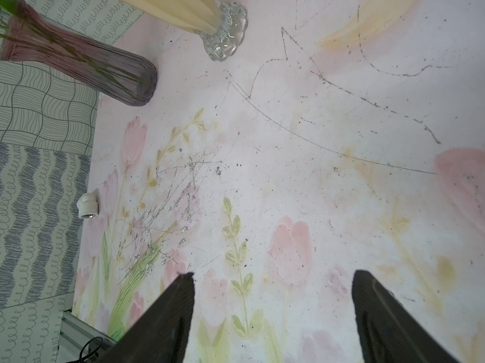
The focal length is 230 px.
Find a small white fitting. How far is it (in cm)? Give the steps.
Position in the image: (88, 206)
Opposite edges: (86, 193), (89, 218)
Apparent size = sqrt((89 - 86)**2 + (218 - 193)**2) = 25 px
True size ~ 6.0 cm
Depth = focal length * true size / apparent size = 230 * 6.0 / 25 = 55.2 cm
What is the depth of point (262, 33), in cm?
33.8
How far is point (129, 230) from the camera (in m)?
0.47
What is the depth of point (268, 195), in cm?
28.7
